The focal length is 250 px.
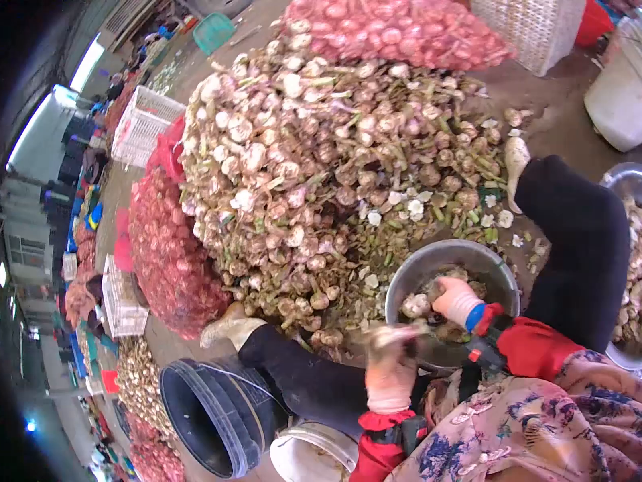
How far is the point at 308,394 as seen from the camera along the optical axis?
0.500 metres

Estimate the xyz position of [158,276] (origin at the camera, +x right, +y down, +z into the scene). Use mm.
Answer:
(-578, 115, 730)

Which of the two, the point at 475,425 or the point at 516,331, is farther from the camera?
the point at 516,331

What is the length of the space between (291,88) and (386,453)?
0.732 metres

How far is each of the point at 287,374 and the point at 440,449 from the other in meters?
0.442

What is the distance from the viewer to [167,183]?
0.756 m

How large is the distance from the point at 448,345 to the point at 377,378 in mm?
376

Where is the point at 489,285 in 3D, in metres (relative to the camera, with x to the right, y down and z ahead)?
(0.437, 0.118, 0.538)

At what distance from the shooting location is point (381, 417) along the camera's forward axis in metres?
0.300

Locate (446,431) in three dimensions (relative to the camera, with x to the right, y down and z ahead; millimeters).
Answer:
(148, 248, 220)

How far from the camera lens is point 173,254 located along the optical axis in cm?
71.4

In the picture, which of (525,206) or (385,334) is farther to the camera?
(525,206)

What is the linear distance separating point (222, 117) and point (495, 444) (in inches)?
29.21

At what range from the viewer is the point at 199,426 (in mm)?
623

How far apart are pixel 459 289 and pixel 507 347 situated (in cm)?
14.3

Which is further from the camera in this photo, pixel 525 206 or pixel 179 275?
pixel 179 275

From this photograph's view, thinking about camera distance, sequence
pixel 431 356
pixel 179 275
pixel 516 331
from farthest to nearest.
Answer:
pixel 179 275
pixel 431 356
pixel 516 331

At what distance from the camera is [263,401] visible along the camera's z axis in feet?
1.814

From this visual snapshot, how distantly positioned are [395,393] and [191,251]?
2.378 ft

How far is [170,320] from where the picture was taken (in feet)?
2.621

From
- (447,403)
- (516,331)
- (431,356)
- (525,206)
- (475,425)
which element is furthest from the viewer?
(431,356)

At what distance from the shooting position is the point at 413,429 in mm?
268

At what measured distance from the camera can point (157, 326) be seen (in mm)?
1315
